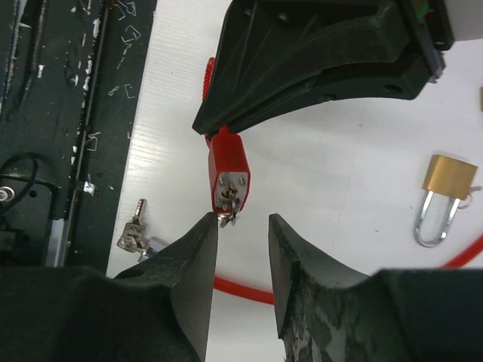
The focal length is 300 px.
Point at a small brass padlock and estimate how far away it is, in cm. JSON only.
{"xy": [450, 176], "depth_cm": 35.5}
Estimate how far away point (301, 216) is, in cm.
33.0
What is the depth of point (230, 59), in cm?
17.3
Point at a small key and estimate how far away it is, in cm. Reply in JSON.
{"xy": [131, 241], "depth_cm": 27.2}
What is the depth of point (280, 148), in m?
0.314
